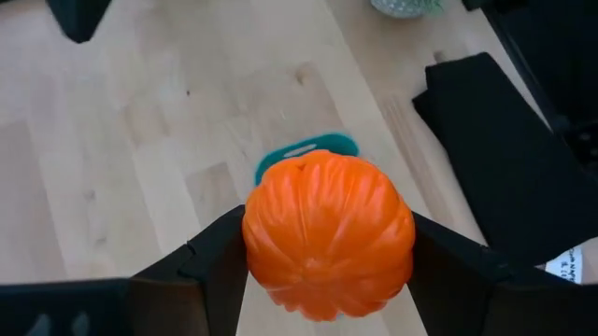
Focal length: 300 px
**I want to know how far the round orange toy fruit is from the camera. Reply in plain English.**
The camera depth at the round orange toy fruit is 7.4 cm.

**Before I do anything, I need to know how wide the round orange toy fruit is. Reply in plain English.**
The round orange toy fruit has a width of 4.6 cm.

